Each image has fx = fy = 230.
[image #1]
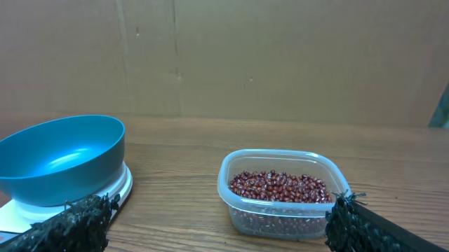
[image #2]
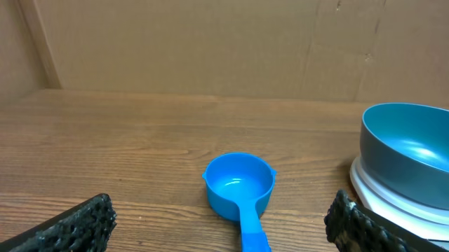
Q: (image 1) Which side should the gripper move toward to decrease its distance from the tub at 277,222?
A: right
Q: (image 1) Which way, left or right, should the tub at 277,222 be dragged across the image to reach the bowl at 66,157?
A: left
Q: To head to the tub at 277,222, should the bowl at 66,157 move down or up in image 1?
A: down
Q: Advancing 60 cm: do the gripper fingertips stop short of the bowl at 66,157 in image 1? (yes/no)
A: no
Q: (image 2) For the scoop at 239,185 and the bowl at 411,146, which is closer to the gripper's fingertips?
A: scoop
